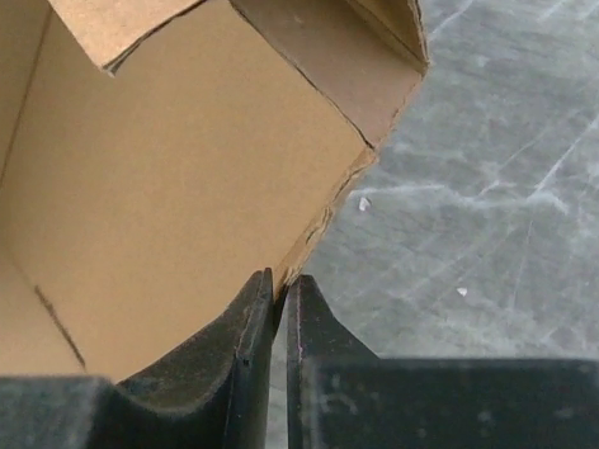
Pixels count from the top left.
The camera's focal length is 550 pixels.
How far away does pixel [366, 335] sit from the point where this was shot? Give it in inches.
12.4

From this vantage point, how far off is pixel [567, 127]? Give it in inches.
13.1

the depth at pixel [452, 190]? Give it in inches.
13.0

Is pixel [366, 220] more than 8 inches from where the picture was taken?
yes

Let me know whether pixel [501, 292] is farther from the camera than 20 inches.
no

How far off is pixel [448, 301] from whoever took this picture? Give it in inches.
12.4

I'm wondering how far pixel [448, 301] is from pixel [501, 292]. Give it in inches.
1.2

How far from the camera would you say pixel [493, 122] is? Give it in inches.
13.4

